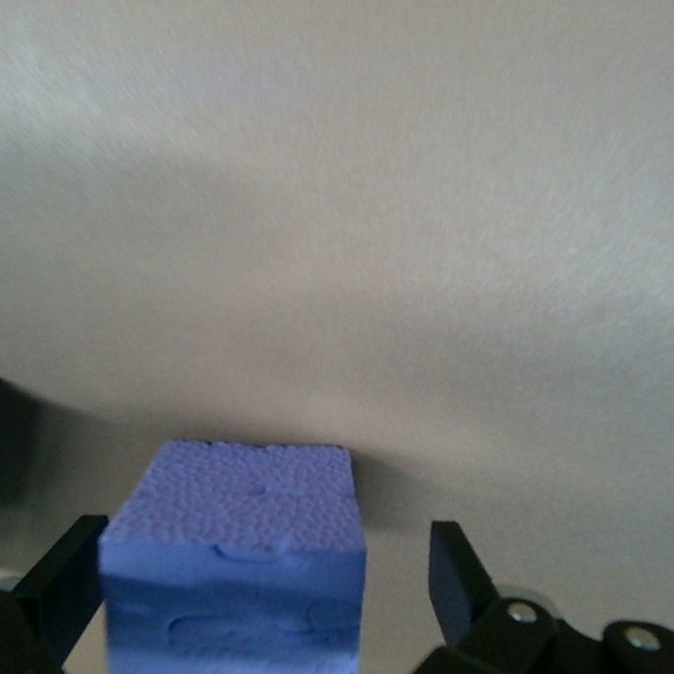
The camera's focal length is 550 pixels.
Can you tell me the distance from the gripper's fingers to the purple block @ (233, 563)?
a) 0.083m
b) 0.054m
c) 0.035m
b
